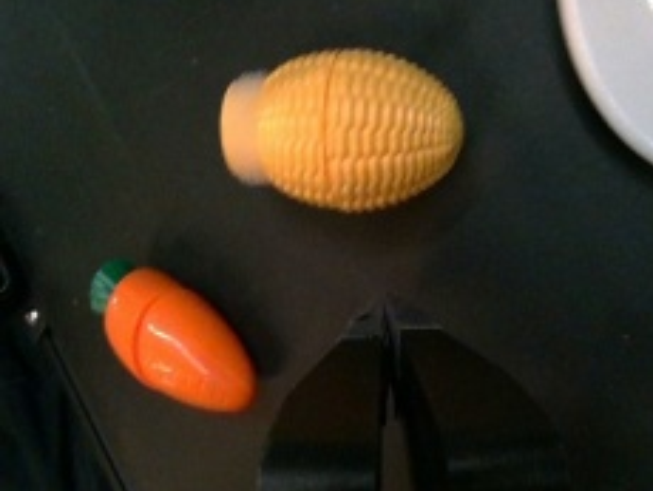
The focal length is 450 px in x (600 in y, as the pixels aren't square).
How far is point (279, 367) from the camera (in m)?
0.19
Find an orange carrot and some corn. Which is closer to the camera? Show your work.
Orange carrot: at (166, 333), depth ≈ 17.8 cm
Corn: at (336, 129), depth ≈ 12.8 cm
Depths: 12.8 < 17.8
Closer to the camera: corn
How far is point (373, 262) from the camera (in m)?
0.16
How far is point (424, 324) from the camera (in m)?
0.12
